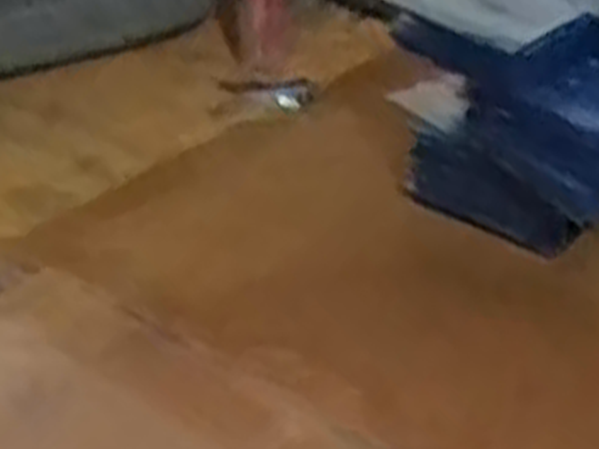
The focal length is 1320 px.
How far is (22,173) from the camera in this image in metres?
0.567

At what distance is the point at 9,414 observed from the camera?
0.419m

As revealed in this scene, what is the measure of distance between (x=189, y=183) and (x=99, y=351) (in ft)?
0.414

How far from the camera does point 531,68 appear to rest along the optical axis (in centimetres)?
47.0

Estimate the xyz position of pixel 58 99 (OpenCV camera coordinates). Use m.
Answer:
(-0.107, -0.057, 0.616)

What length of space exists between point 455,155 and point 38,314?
0.162m

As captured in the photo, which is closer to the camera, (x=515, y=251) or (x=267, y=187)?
(x=515, y=251)

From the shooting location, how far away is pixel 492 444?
0.403 meters

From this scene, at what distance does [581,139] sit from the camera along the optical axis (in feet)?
1.507

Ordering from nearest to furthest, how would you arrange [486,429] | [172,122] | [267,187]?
[486,429] → [267,187] → [172,122]

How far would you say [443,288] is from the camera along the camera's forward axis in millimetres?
471

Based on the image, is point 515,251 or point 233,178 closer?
point 515,251

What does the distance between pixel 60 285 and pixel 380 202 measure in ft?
0.425

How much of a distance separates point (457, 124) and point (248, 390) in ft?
0.460

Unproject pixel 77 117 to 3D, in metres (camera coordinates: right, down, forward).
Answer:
(-0.097, -0.047, 0.604)

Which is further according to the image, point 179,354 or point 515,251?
point 515,251

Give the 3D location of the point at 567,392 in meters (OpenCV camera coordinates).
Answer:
(0.086, 0.054, 0.419)

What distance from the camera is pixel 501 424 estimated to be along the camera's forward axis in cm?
41.0

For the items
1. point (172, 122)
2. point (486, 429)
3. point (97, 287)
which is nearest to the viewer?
point (486, 429)

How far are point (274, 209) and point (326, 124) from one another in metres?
0.082

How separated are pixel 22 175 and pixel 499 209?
20.1 cm

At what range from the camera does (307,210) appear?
0.529 m

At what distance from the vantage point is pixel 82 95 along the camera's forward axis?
62.0 cm
